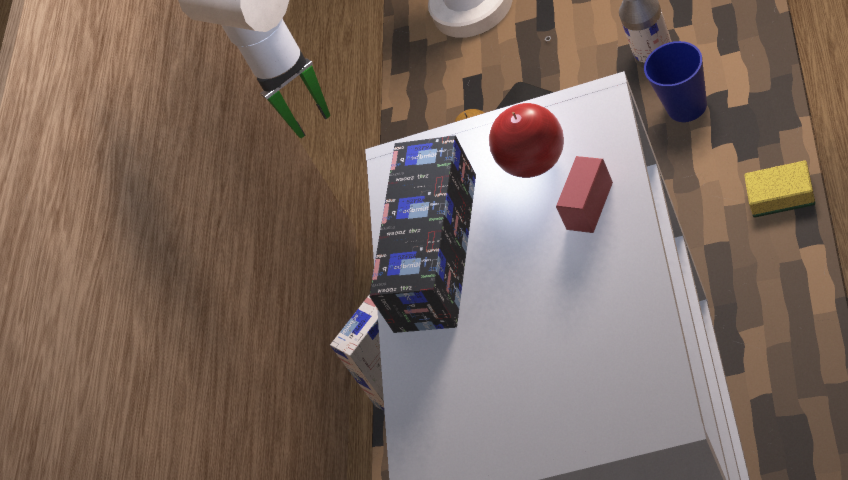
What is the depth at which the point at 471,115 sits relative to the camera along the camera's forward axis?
2.321 m

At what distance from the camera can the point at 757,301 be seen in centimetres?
202.3

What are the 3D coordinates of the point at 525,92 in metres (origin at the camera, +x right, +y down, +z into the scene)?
(0.158, -0.230, 2.375)

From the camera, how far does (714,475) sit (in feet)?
4.801

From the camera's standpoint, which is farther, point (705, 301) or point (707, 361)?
point (705, 301)

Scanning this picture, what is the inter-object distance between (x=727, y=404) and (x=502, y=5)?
0.846 m

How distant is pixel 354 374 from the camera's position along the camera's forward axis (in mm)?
2059

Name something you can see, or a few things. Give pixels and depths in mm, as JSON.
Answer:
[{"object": "cup", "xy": [678, 79], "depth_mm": 2254}, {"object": "sponge", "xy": [779, 189], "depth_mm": 2074}]

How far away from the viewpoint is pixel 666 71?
223.9 cm

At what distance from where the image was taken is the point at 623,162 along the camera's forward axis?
163.2 cm

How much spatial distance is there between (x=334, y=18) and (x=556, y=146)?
2.030 m

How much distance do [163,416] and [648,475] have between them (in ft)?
3.032

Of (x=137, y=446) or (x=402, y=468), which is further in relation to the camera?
(x=137, y=446)

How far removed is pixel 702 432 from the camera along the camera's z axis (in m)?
1.413

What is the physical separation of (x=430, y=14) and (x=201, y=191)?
476mm

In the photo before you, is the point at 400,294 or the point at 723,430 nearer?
the point at 400,294

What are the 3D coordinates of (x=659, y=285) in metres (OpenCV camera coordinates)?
(0.235, 0.045, 1.525)

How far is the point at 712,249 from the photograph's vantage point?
2.096 m
